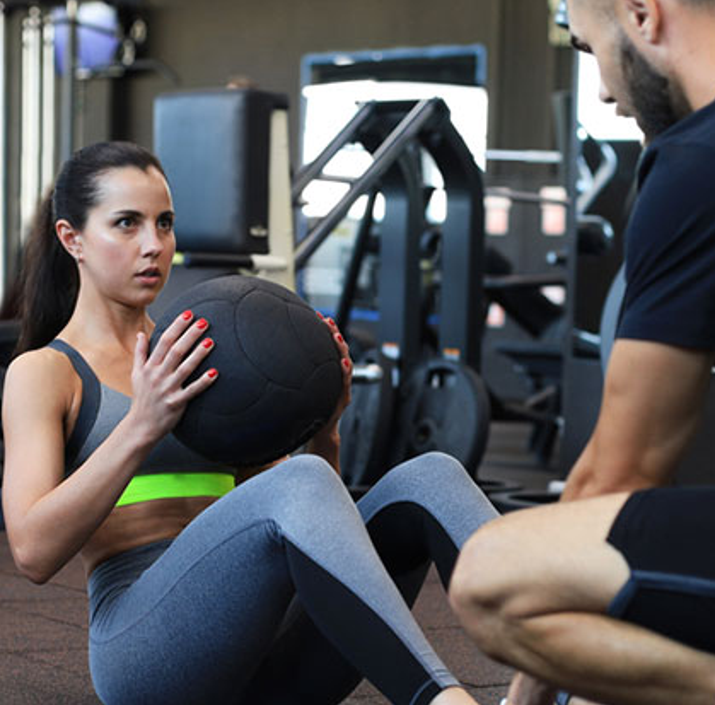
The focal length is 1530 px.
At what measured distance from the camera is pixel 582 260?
17.2ft

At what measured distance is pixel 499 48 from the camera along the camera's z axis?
35.1 ft

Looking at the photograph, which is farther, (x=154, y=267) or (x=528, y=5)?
(x=528, y=5)

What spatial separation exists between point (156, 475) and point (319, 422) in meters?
0.29

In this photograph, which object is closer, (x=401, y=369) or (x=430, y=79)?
(x=401, y=369)

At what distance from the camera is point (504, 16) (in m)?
10.8

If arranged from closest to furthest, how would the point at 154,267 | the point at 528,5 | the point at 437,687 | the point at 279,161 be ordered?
the point at 437,687 → the point at 154,267 → the point at 279,161 → the point at 528,5

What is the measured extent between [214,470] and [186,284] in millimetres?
2336

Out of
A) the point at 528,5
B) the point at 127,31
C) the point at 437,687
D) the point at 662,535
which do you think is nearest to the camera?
the point at 662,535

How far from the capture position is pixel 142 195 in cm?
221

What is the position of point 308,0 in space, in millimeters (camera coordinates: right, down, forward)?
(-383, -2733, 12019)

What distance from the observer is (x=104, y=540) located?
84.7 inches

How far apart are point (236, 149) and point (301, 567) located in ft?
9.85

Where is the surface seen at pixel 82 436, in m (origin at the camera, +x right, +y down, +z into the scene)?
(-0.38, 0.12, 2.12)

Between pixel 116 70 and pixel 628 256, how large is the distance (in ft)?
35.3

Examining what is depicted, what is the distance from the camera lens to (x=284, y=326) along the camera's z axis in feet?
6.45

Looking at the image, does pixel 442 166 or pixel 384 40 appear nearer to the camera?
pixel 442 166

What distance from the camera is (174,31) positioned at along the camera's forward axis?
511 inches

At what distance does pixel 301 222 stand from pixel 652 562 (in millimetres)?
6973

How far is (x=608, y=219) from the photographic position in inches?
228

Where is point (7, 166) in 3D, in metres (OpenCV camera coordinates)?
(-1.66, -0.88, 7.34)

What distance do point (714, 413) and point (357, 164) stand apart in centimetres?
505

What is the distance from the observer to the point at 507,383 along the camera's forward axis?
10.1 metres
